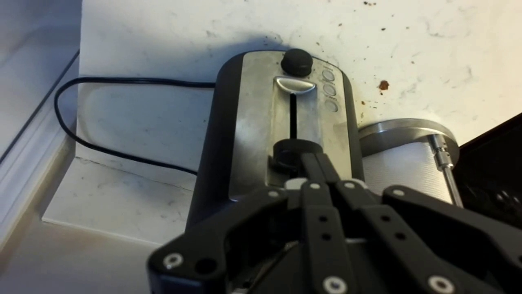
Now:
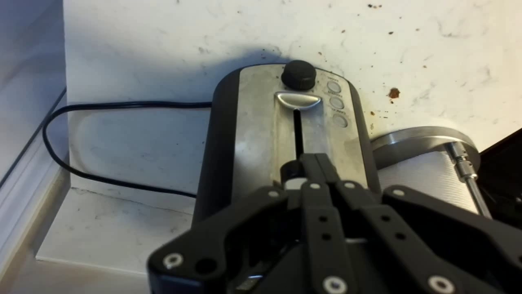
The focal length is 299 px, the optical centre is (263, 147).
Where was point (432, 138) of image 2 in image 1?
[416, 129]
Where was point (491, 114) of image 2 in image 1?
[471, 111]
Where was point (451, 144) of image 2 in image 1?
[433, 136]
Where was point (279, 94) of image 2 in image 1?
[278, 79]
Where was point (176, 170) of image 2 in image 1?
[177, 146]
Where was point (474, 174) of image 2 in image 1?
[450, 164]
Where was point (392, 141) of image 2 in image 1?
[380, 130]
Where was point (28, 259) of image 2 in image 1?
[35, 220]
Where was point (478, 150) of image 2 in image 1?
[458, 144]
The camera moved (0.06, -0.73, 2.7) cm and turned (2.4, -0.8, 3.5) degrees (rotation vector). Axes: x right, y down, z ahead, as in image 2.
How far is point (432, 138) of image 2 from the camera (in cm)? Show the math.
Match in image 1: (416, 129)
Lens distortion: small
With the camera's turn undone = (416, 129) rotated by (-2.4, 0.8, -3.5) degrees = (420, 132)
Shift in x = 420 − 432 = -12 px
Pixels from centre = 420 − 263 = 157 px
Depth = (focal length × move right − pixels from centre × move ahead) / shift = (299 × 0.06 − 157 × 2.7) / (-12) = (17.94 − 423.9) / (-12) = -405.96 / (-12) = 33.8 cm
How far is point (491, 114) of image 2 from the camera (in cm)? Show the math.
Match in image 1: (471, 111)
Lens distortion: small
With the camera's turn undone = (471, 111) rotated by (-2.4, 0.8, -3.5) degrees = (474, 111)
Shift in x = 474 − 491 = -17 px
Pixels from centre = 474 − 263 = 211 px
Depth = (focal length × move right − pixels from centre × move ahead) / shift = (299 × 0.06 − 211 × 2.7) / (-17) = (17.94 − 569.7) / (-17) = -551.76 / (-17) = 32.5 cm
